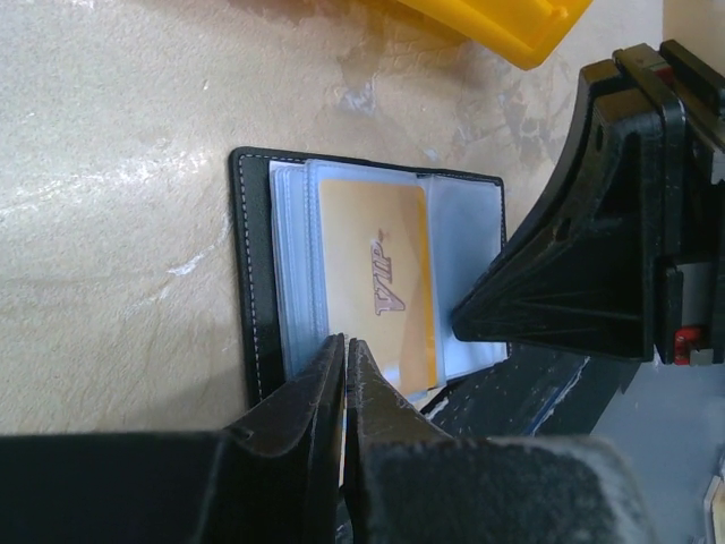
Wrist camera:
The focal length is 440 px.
Input: To tow the card holder seen at (x=250, y=163) toward the nearer side edge of the picture, do you pull it left?
A. no
B. yes
Output: B
Input: Should a person facing the camera turn right to look at the yellow bin seen at (x=519, y=28)?
A. no
B. yes
Output: A
Input: After mirroring the image top-to-bottom, is the yellow bin seen at (x=519, y=28) on the right or left side?
A. right
B. left
Output: A
Input: Which side edge of the image, right or left, would the card holder seen at (x=250, y=163) reach first if pushed sideways along the shortest route out?
A. right
B. left
Output: B
